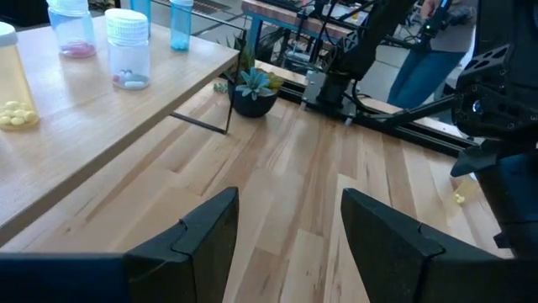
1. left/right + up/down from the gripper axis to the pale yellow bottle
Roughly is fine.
left: 18 centimetres and up: 2 centimetres
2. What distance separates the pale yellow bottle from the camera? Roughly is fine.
18 centimetres
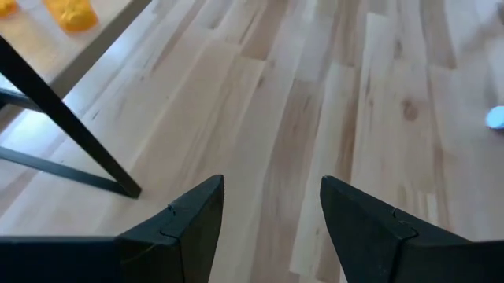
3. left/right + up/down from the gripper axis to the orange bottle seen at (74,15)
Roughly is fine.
left: 12 centimetres and up: 8 centimetres
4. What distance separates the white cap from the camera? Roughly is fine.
31 centimetres
